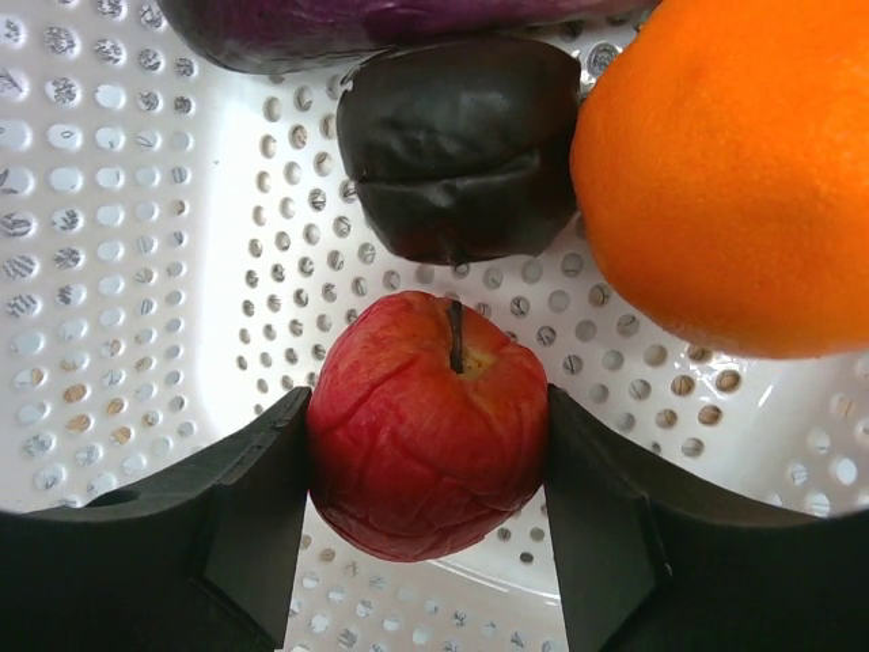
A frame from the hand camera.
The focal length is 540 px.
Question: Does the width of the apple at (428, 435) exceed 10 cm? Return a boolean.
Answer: False

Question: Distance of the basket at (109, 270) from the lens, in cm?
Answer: Somewhere near 16.6 cm.

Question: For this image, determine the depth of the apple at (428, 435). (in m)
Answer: 0.109 m from the camera.

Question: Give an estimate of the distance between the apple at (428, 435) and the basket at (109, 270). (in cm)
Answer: Straight line: 12.2 cm.

